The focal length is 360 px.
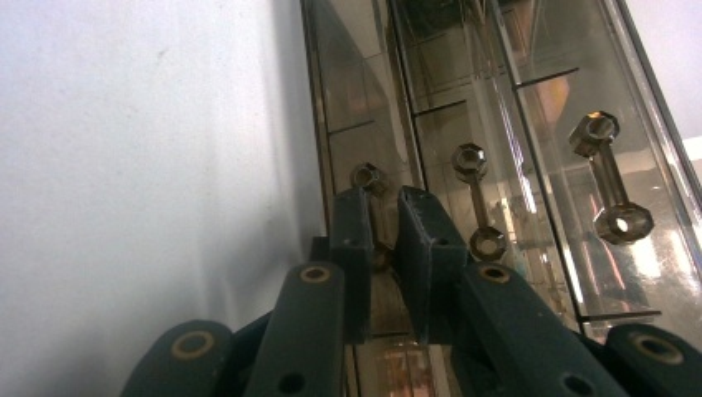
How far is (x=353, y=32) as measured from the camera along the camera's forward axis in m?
0.128

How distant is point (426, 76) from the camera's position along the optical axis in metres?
0.111

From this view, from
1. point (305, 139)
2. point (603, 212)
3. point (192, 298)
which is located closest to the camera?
point (192, 298)

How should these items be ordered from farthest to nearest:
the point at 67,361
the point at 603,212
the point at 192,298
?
the point at 603,212 → the point at 192,298 → the point at 67,361

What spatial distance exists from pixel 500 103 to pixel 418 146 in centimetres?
3.2

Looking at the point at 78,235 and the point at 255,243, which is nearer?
the point at 78,235

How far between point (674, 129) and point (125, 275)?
130 mm

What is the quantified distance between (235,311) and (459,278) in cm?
4.8

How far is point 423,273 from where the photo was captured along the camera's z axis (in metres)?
0.073

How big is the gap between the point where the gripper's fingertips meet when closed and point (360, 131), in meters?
0.029

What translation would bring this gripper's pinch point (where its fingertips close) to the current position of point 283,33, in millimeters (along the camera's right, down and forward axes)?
(-33, -66, 18)

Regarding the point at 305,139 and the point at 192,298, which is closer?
the point at 192,298

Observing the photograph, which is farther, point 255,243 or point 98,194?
point 255,243

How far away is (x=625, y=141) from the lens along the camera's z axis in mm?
97

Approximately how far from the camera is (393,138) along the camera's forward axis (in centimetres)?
10.9

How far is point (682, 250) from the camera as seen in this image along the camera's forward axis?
0.080 m

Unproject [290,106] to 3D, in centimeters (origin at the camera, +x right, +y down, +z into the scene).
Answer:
(-2.0, -3.1, 12.3)

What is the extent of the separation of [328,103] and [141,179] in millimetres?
74

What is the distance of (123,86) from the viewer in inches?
2.53

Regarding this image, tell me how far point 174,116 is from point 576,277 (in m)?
0.097

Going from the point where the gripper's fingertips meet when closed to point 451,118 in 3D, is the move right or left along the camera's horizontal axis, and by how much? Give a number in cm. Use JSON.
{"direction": "right", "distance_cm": 2.0}

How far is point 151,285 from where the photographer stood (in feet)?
0.201

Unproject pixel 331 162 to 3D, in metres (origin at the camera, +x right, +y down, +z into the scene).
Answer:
(-0.006, -0.011, 0.118)

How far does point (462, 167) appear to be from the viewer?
0.095 meters

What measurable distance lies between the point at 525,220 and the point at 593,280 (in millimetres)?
20

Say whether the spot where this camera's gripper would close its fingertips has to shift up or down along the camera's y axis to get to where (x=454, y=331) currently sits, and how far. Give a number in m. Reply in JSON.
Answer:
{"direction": "down", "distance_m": 0.021}

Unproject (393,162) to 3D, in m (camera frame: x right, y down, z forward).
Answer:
(0.013, -0.010, 0.106)
